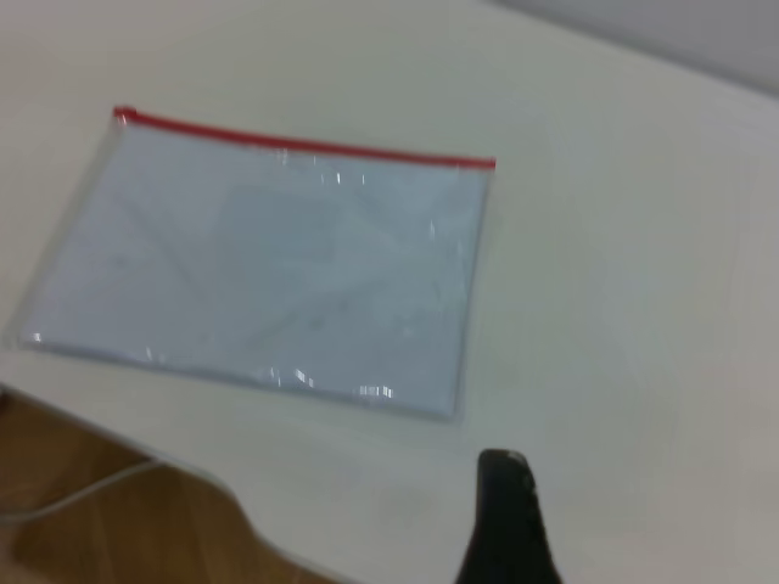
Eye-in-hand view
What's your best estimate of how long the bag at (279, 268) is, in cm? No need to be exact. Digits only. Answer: 31
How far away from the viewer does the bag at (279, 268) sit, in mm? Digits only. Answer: 562
